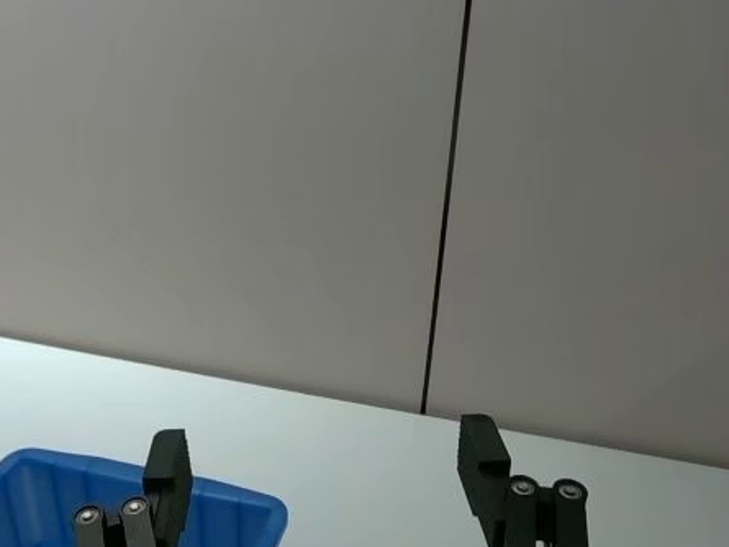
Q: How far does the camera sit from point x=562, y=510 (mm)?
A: roughly 141 mm
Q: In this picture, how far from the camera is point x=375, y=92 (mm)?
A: roughly 492 mm
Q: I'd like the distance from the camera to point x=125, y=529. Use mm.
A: roughly 132 mm
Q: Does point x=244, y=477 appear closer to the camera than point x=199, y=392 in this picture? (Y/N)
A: Y
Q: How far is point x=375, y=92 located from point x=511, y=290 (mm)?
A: roughly 188 mm
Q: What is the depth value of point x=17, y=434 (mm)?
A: roughly 503 mm
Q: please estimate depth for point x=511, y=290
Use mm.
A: roughly 525 mm
